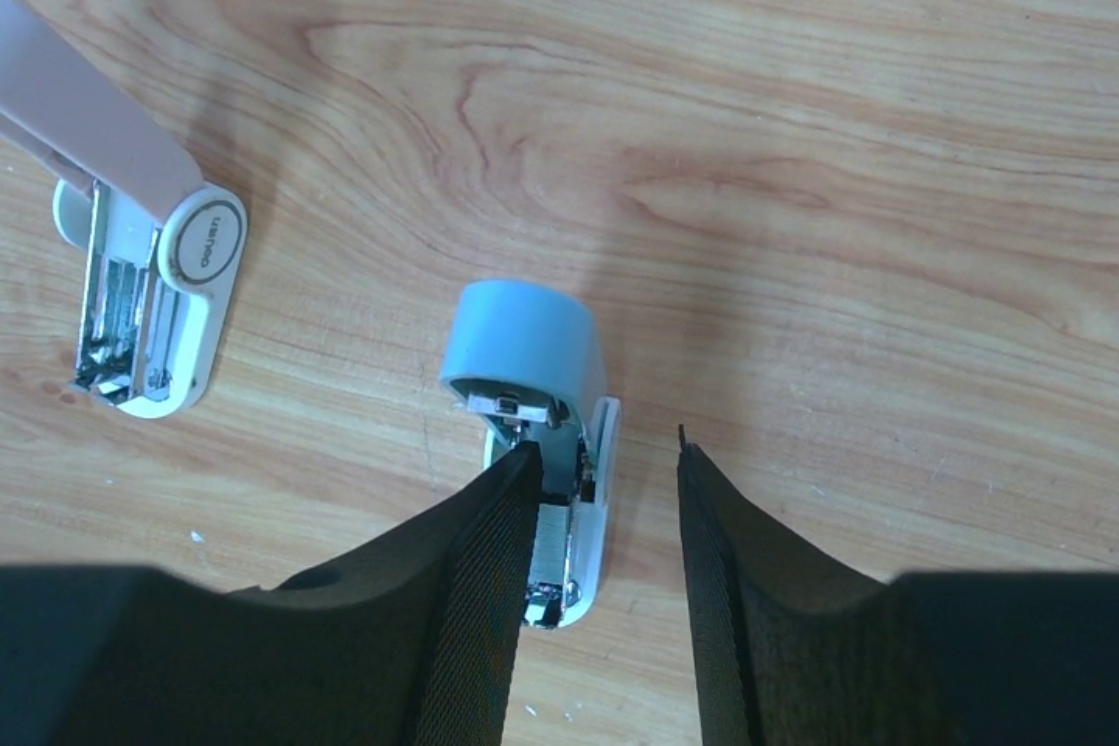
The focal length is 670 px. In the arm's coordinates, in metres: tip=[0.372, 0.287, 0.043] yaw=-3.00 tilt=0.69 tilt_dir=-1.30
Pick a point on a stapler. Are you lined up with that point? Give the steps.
Stapler: at (157, 224)
Where the gripper would land, going straight down: (607, 457)
Gap right in the picture ≈ -0.096 m
Gap up in the picture ≈ 0.050 m
Picture right, in the arm's axes = (cos(yaw), sin(yaw)) = (cos(-3.00), sin(-3.00)) = (-0.990, -0.141)
Picture up, in the arm's axes = (-sin(yaw), cos(yaw)) = (0.141, -0.990)
Move = gap right × picture right + gap up × picture up = -0.096 × (-0.990, -0.141) + 0.050 × (0.141, -0.990) = (0.102, -0.036) m
Goal = tip + move = (0.372, 0.287) + (0.102, -0.036) = (0.474, 0.251) m
Length of the move = √(0.102² + (-0.036)²) = 0.108 m
Lined up (within 0.02 m)? 0.108 ≥ 0.02, so no
